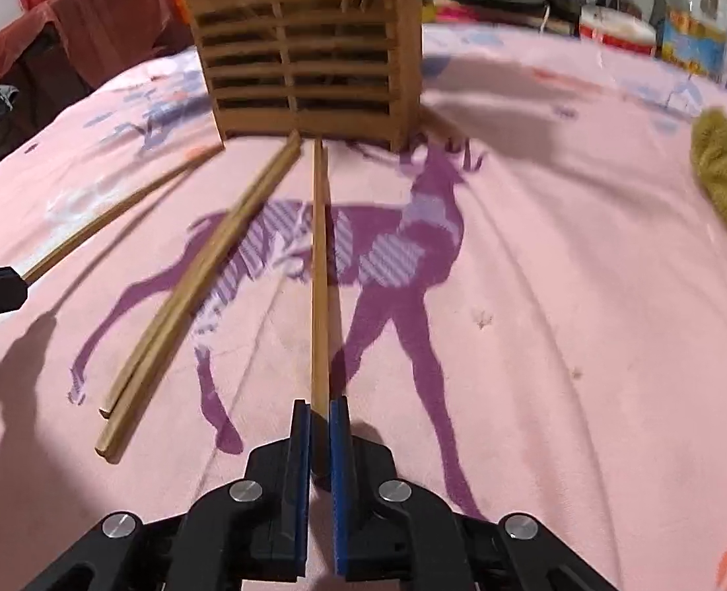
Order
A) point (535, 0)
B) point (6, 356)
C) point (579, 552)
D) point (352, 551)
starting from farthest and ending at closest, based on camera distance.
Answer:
point (535, 0)
point (6, 356)
point (579, 552)
point (352, 551)

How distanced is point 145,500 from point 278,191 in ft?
0.554

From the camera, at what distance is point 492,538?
6.7 cm

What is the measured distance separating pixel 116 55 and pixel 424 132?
1849 millimetres

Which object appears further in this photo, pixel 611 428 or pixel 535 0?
pixel 535 0

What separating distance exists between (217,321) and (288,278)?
0.036 metres

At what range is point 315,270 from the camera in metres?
0.170

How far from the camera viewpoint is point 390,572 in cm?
6.4

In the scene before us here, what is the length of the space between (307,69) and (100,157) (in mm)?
205

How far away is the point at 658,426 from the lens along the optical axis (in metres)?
0.112

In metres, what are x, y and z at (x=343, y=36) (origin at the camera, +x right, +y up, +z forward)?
(-0.008, 0.150, 0.201)

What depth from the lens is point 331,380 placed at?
0.138 m

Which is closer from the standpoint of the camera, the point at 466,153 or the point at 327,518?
the point at 327,518

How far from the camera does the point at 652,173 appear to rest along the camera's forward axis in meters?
0.216

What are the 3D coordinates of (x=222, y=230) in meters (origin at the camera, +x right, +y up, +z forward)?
(-0.069, 0.033, 0.191)

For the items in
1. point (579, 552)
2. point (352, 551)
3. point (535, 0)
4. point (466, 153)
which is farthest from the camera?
point (535, 0)

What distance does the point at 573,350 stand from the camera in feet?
0.448

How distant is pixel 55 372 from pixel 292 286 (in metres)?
0.118

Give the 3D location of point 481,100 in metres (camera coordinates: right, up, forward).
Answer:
(0.096, 0.153, 0.286)

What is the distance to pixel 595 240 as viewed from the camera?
0.173 metres

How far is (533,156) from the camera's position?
0.739 feet

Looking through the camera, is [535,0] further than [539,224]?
Yes

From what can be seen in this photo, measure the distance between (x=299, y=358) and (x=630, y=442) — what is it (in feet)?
0.404
